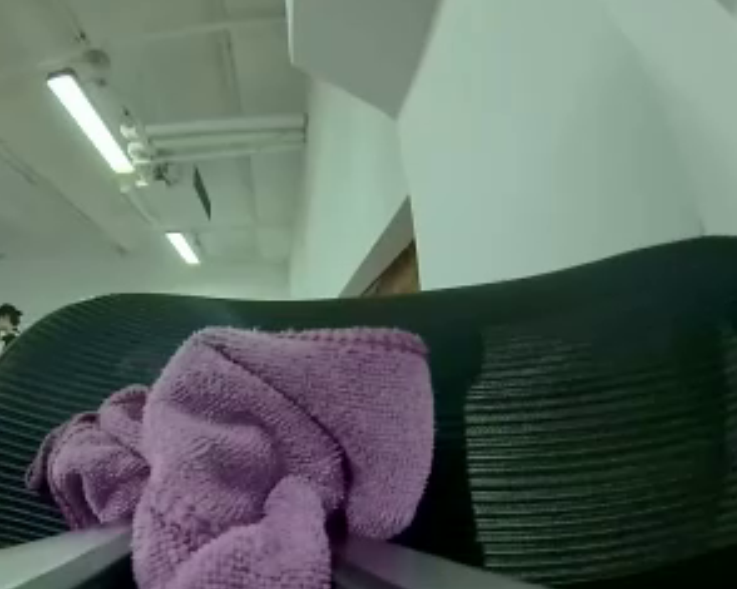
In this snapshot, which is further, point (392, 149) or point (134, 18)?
point (134, 18)

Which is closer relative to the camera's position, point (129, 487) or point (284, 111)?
point (129, 487)

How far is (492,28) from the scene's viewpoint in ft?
1.097

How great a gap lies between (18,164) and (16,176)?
217 millimetres

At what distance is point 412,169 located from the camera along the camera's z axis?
0.592 meters

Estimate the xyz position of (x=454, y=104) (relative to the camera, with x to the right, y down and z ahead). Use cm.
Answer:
(10.6, -21.3, 43.6)

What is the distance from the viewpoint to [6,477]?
0.082 metres

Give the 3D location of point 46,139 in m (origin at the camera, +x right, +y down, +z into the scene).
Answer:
(-2.587, -1.472, 2.365)

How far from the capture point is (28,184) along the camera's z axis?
275.1 centimetres

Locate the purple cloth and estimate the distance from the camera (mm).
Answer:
(254,462), 81 mm

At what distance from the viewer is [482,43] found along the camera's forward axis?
1.172ft

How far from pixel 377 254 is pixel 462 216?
2.213 ft

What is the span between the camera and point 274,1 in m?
1.848

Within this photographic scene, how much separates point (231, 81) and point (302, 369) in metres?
2.887

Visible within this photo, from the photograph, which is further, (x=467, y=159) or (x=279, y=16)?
(x=279, y=16)

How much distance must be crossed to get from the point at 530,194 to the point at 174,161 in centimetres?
297.4

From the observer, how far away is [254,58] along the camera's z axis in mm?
2212

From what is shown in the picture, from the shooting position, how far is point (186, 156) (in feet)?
8.643
